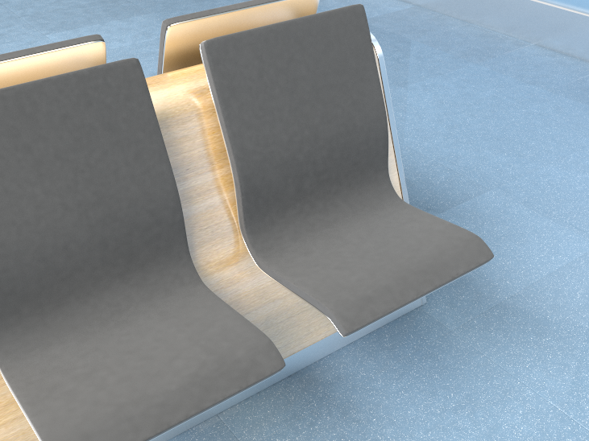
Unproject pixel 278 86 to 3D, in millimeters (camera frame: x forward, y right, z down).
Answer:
(1790, -40, -333)

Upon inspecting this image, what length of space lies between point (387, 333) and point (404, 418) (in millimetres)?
331

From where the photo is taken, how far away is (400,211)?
1998 millimetres

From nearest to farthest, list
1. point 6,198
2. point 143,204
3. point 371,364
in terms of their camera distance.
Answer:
point 6,198
point 143,204
point 371,364

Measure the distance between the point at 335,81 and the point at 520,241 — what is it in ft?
3.46

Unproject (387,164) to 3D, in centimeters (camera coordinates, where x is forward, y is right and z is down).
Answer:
(205, 26, -16)

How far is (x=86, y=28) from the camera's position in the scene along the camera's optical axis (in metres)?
4.60

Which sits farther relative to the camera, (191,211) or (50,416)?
(191,211)

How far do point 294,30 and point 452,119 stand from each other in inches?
69.2

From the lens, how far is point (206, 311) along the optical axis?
163 cm

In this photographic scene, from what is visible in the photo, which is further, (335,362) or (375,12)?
(375,12)

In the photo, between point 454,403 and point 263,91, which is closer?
point 263,91

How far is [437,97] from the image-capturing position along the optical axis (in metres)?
3.61

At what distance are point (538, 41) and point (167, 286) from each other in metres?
3.29

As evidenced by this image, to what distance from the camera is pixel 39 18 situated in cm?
480

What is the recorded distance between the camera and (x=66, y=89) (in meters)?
1.51

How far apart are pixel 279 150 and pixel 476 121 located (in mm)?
1819

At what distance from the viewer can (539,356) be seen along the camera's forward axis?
2.05m

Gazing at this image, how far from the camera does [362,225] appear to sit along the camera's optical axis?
194 cm

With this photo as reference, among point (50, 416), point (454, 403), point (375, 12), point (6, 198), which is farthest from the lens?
point (375, 12)

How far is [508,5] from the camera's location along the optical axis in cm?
432

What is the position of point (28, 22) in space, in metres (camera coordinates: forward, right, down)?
(4.73, -1.74, -1.30)

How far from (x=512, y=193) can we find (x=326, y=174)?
118 centimetres
